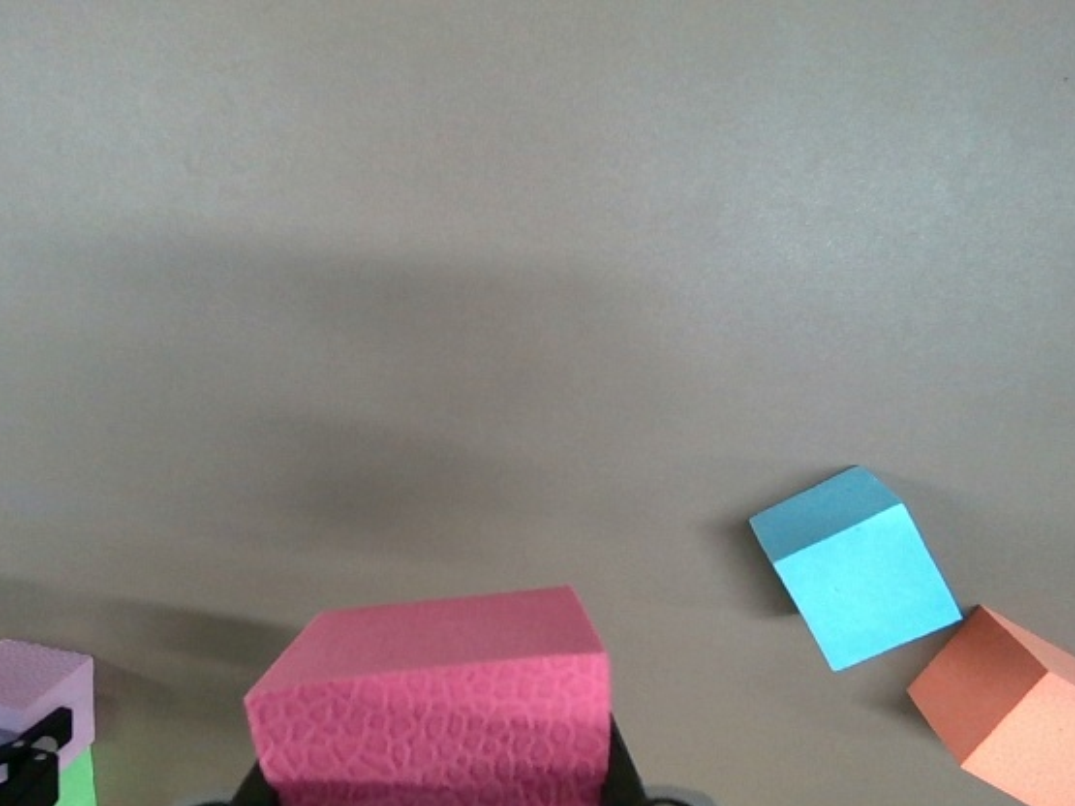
Prompt: Is more or less of the teal block @ (855, 568) found on the photo's right half than on its left half?
Response: More

Prompt: If the image were rotated by four quarter turns, would the orange block @ (1019, 712) sit on the left or right?
Response: Right

Prompt: If the teal block @ (855, 568) drifted to the left in the image and the orange block @ (1019, 712) didn't move, would the two get closer horizontally?
Response: No

Prompt: If objects in the photo were listed from top to bottom, which of the orange block @ (1019, 712) or the teal block @ (855, 568) would come later?
Response: The orange block

